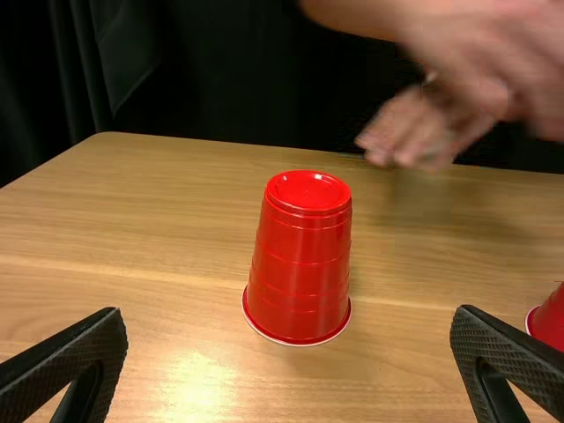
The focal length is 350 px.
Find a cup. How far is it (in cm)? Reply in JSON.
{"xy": [296, 303], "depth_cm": 23.8}
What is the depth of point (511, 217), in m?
0.46
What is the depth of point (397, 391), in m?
0.24
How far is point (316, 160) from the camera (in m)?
0.57
